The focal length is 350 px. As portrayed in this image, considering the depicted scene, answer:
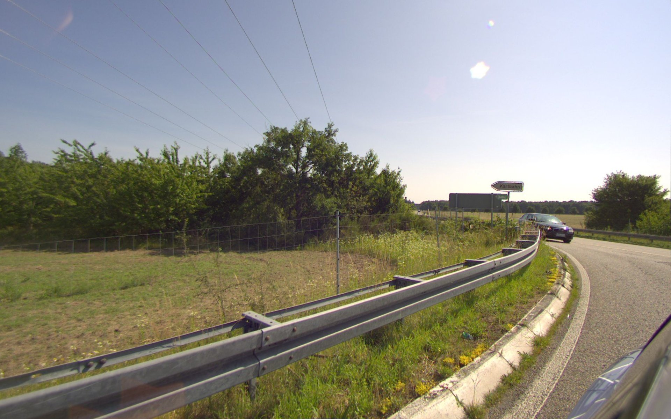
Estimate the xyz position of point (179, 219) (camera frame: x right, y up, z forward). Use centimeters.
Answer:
(-874, -79, 2006)

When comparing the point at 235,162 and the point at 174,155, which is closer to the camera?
the point at 174,155

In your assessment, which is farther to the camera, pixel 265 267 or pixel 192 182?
pixel 192 182

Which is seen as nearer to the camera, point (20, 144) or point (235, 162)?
point (235, 162)

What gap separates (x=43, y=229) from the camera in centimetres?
2191

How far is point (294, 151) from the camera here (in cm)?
2230

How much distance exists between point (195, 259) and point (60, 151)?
1171cm

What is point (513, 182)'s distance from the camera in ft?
50.3

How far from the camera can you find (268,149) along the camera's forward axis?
763 inches

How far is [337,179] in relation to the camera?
2359cm

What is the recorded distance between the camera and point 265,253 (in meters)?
17.0

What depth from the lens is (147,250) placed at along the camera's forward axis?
1801 centimetres

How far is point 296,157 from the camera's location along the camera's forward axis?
864 inches

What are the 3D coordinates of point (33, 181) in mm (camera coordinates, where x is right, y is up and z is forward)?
(-18206, 1390, 21197)

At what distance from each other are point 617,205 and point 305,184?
126 ft

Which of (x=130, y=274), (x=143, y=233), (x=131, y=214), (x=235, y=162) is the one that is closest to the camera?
(x=130, y=274)

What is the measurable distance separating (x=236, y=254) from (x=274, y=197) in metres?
5.48

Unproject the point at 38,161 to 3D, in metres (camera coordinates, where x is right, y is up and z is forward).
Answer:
(-16.95, 2.45, 20.13)

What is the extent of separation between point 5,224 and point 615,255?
3008 centimetres

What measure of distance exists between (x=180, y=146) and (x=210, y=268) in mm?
10840

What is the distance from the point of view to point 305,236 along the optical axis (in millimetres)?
19905

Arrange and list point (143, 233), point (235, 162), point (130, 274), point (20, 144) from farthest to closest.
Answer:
point (20, 144)
point (235, 162)
point (143, 233)
point (130, 274)

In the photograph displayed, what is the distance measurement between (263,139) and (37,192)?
14493 millimetres
